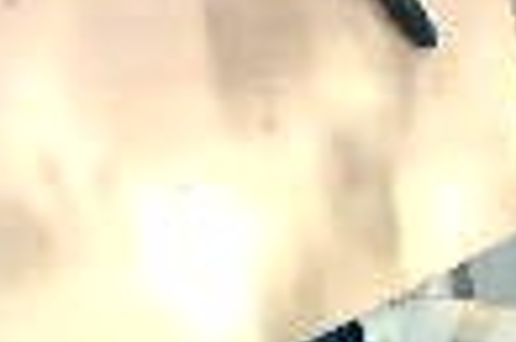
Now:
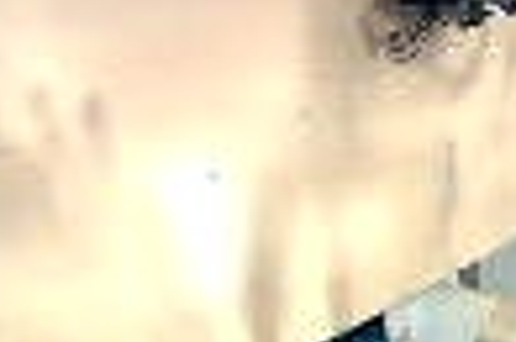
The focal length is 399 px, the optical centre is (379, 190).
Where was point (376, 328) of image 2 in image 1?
[354, 338]
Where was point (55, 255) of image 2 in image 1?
[41, 260]
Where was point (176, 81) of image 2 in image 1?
[148, 105]
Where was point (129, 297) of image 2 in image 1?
[107, 300]
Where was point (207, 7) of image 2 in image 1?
[175, 40]
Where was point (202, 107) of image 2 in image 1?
[172, 128]
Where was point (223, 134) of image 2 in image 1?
[192, 151]
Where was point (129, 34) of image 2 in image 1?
[106, 65]
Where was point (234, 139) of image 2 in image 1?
[201, 156]
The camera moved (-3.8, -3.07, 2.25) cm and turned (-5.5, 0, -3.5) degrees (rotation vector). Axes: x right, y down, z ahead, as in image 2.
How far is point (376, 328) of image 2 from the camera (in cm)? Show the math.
Same point in image 1: (354, 338)
Lens distortion: too large to triangulate
Depth ≈ 47.3 cm
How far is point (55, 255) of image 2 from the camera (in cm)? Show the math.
Same point in image 1: (41, 260)
Lens distortion: too large to triangulate
Depth ≈ 22.8 cm
